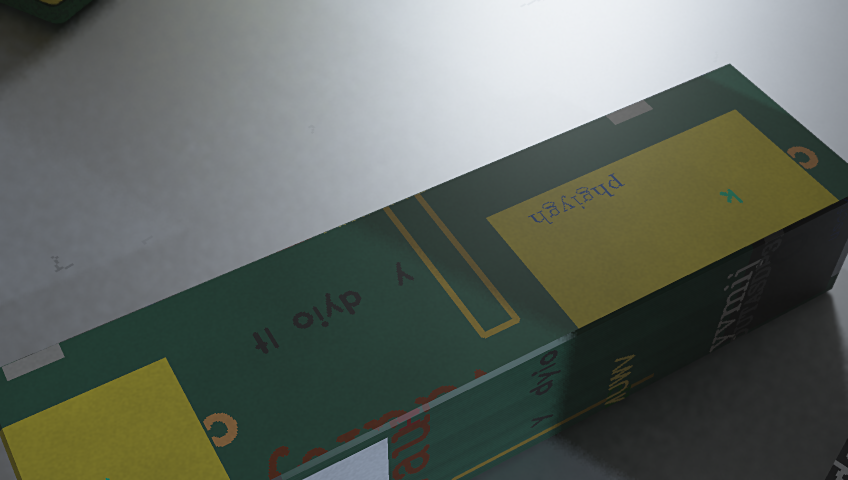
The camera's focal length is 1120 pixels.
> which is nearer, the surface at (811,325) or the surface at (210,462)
the surface at (210,462)
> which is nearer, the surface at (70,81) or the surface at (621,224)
the surface at (621,224)
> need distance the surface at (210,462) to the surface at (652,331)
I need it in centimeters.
~9.0 centimetres
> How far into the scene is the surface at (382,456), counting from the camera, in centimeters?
~19.9 centimetres
